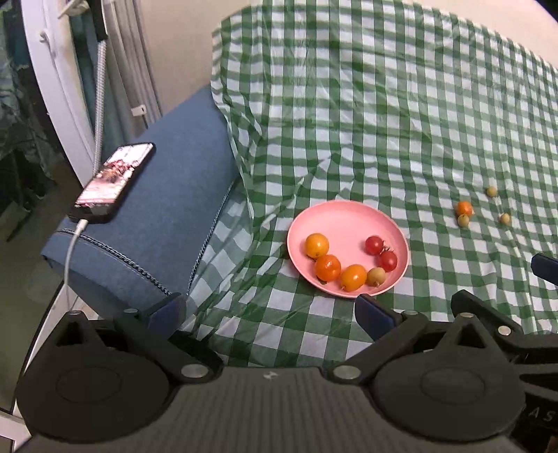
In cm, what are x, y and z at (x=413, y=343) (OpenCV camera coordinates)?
(4.9, 3.8, 7.4)

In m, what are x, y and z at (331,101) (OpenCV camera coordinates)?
(0.152, -0.333, 0.587)

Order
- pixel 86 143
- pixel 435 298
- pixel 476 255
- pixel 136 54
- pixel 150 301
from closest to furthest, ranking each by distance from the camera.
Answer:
pixel 150 301 < pixel 435 298 < pixel 476 255 < pixel 136 54 < pixel 86 143

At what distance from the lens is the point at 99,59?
46.9 centimetres

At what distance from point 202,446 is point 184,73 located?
3.589ft

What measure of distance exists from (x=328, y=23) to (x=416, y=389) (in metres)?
0.755

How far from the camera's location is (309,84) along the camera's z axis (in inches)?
22.87

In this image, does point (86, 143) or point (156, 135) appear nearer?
point (156, 135)

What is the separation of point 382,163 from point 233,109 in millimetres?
367

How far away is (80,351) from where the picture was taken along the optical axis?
55 millimetres

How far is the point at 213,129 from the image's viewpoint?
437 millimetres

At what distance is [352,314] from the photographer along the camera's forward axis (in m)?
0.337

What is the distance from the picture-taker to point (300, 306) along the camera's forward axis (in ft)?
1.146

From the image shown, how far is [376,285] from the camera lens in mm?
353

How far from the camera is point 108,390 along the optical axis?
0.143 ft

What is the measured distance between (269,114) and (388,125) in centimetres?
30.2

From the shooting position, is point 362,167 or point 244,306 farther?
point 362,167

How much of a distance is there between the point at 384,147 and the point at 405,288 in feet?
1.275

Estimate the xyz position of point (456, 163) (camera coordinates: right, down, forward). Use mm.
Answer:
(469, -174, 521)

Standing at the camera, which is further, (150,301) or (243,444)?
(150,301)

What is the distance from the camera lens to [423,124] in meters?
0.540

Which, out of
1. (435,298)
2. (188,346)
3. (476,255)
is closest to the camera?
(188,346)

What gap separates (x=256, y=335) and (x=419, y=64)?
74.9 centimetres
